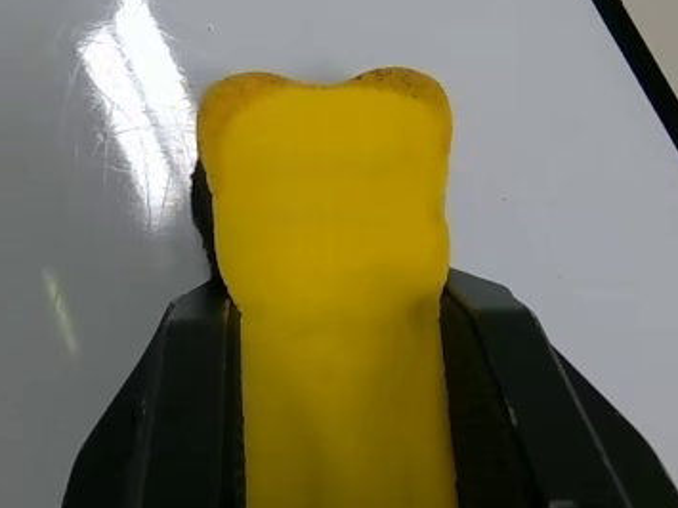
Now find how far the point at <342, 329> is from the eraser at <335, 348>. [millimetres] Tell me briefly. distance from the eraser at <335, 348> to the point at <342, 329> is roughly 2 mm
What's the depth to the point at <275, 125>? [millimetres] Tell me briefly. The point at <275, 125> has a depth from the camera of 93 mm.
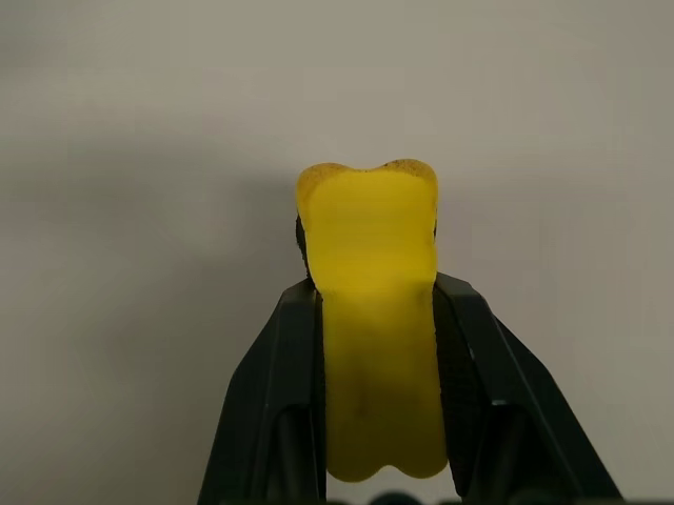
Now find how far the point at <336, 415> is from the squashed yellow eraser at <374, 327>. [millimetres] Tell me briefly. distance from the squashed yellow eraser at <374, 327> to the point at <336, 415> is roughly 18 mm
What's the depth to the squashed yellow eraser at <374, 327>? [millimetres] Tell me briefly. The squashed yellow eraser at <374, 327> has a depth from the camera of 82 mm.
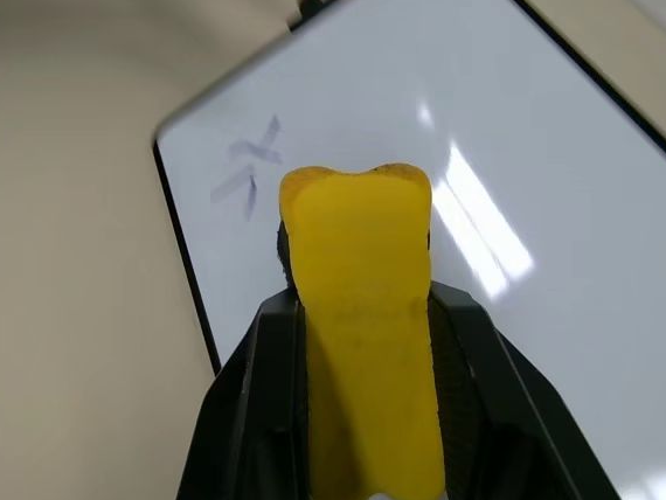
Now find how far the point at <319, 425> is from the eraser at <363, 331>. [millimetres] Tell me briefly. distance from the eraser at <363, 331> to the point at <319, 425> is roughly 19 mm
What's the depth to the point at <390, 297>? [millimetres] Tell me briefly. The point at <390, 297> has a depth from the camera of 89 mm.
